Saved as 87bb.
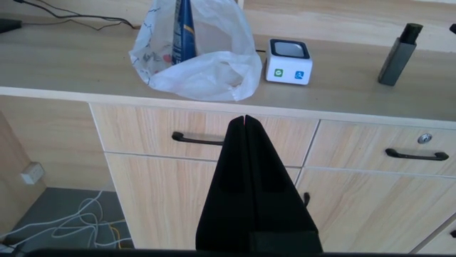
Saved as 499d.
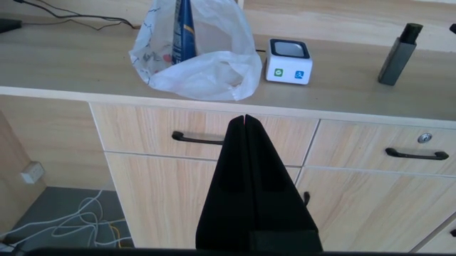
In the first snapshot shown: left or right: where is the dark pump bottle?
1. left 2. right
2.
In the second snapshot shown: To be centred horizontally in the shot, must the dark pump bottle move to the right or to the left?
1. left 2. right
1.
